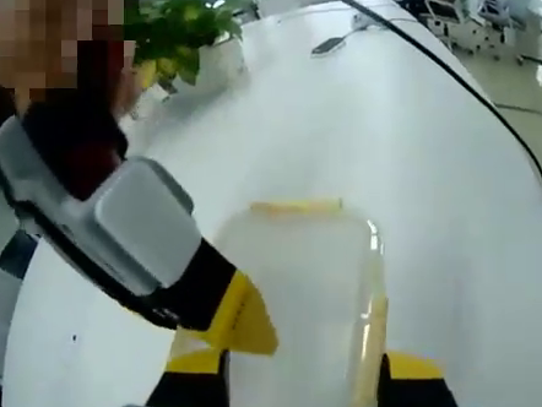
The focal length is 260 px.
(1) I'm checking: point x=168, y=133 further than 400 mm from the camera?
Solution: yes
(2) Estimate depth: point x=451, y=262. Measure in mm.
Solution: 164
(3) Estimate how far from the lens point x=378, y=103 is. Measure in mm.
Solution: 331
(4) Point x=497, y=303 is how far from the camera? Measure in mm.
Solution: 127
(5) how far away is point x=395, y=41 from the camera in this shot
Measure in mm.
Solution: 500
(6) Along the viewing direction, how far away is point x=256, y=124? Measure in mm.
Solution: 399
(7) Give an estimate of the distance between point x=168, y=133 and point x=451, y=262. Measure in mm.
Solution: 567
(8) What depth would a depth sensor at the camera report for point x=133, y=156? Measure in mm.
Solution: 554
